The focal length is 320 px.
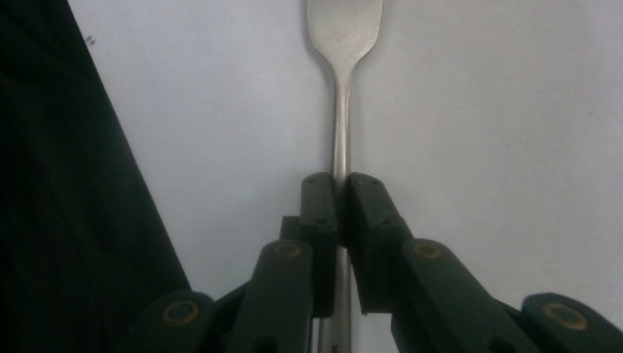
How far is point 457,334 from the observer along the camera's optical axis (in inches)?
1.86

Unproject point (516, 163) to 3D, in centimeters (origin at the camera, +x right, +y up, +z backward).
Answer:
(7.3, 0.4, -11.2)

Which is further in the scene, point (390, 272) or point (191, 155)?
point (191, 155)

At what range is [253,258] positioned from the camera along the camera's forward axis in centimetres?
11.6

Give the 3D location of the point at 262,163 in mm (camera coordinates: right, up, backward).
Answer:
(-17, 4, -112)

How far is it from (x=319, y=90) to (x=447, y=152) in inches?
1.95

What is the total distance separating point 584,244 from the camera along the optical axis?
0.381 ft

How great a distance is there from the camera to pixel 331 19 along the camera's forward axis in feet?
0.28

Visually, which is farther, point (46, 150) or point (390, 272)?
point (46, 150)

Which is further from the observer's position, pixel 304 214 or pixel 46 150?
pixel 46 150

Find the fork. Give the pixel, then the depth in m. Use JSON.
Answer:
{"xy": [341, 111], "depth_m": 0.105}

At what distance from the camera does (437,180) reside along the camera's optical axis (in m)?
0.11

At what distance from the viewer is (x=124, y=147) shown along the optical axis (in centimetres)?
11.3

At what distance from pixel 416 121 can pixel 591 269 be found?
86mm

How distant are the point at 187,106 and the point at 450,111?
0.09 meters

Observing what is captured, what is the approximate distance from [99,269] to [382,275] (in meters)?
0.11

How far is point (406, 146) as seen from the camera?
0.365 feet

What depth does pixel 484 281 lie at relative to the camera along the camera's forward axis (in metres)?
0.12
